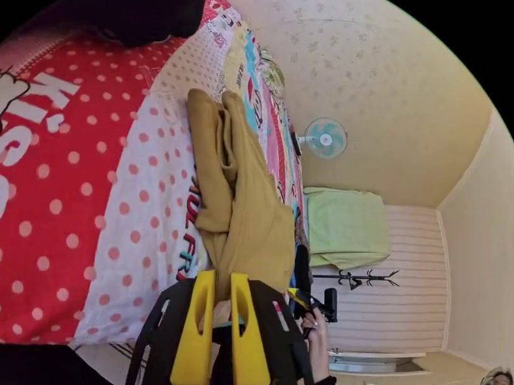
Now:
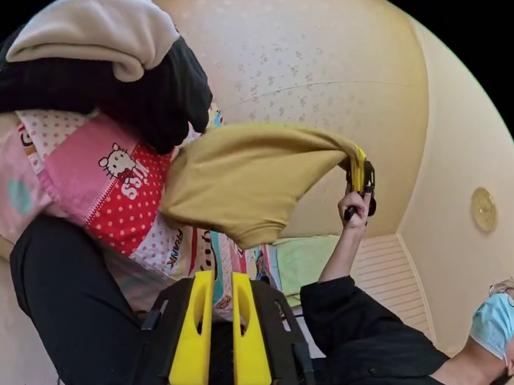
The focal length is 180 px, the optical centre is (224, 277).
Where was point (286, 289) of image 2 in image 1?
[315, 247]
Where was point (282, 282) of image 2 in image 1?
[310, 238]
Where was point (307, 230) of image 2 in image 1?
[345, 183]
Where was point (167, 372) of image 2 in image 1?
on the gripper
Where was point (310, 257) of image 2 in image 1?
[344, 214]
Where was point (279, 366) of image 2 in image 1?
on the gripper
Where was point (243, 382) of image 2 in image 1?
on the gripper
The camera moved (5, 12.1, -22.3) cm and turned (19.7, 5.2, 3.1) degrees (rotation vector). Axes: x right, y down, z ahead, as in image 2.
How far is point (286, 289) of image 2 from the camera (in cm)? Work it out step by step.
In image 1: (315, 247)
Lens distortion: too large to triangulate
Depth ~ 207.5 cm
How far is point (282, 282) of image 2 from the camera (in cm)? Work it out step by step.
In image 1: (310, 238)
Lens distortion: too large to triangulate
Depth ~ 218.4 cm
